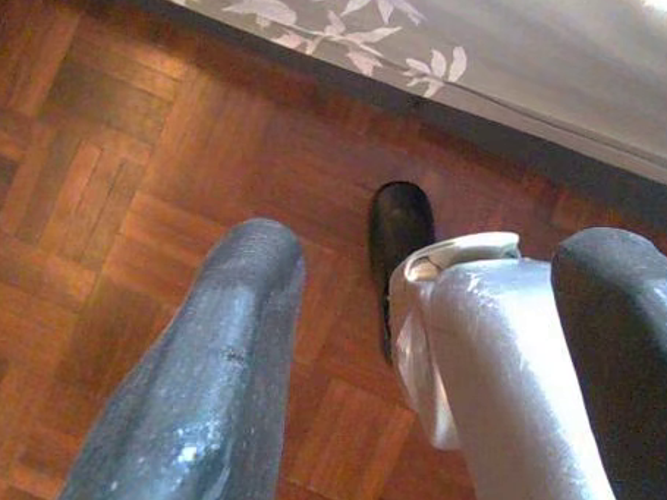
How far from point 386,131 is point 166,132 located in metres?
0.245

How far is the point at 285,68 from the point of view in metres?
0.650

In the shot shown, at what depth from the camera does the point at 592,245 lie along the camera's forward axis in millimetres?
91

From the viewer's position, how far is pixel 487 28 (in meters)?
0.319

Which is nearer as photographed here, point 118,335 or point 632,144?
point 632,144

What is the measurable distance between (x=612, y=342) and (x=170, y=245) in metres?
0.640

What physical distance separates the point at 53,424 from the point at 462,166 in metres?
0.548

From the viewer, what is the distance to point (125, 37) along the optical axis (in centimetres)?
66.1

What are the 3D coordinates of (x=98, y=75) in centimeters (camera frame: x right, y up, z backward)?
(-26.0, 19.4, -66.6)

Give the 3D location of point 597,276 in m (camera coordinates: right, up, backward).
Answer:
(0.039, -0.004, -0.085)

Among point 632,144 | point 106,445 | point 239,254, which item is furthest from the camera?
point 632,144

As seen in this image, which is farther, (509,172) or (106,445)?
(509,172)

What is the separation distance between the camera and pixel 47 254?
0.690 metres

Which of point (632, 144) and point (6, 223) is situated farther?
point (6, 223)

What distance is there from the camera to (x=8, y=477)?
0.716 meters

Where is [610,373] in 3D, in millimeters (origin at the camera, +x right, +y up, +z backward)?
(39, -17, -81)

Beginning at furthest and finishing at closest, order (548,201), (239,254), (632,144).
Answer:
(548,201)
(632,144)
(239,254)

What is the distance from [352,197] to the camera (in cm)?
65.6

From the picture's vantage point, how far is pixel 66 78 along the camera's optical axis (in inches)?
26.36

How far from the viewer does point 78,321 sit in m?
0.697

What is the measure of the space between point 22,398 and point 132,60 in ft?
1.314

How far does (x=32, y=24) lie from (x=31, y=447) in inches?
18.73

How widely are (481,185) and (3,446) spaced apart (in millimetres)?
618
